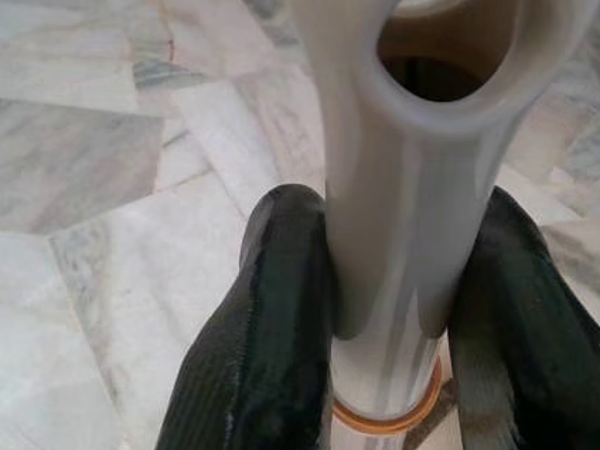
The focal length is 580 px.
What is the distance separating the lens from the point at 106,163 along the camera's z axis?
1.074 m

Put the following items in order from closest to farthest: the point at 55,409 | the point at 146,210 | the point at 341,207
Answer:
the point at 341,207 < the point at 55,409 < the point at 146,210

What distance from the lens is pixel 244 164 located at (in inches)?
43.38

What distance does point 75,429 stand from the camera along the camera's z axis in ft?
2.654

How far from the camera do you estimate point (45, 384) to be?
84.2 centimetres

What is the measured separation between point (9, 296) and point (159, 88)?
0.505m

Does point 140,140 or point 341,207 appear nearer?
point 341,207

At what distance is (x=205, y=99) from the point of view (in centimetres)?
119.2

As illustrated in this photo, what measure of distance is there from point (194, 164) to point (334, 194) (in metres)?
1.042

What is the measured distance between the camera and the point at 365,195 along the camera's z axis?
0.223ft

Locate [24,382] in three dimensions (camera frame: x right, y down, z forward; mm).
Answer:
(-378, 217, 841)

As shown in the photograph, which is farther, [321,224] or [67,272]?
[67,272]

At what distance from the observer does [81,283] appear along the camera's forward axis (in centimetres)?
93.3

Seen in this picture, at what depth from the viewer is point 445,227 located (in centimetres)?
6.9

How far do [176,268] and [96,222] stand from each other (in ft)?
0.533

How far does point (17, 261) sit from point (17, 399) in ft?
0.738

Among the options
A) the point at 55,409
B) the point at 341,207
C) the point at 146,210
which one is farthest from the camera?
the point at 146,210

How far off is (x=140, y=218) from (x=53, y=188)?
0.164 meters

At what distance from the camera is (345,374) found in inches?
3.96

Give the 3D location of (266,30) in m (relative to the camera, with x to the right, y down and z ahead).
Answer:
(-0.077, -0.460, 1.351)

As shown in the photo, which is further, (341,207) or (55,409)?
(55,409)

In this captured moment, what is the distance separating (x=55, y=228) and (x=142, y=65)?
1.405 ft

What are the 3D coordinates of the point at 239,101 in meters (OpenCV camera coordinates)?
(-0.123, -0.258, 1.203)
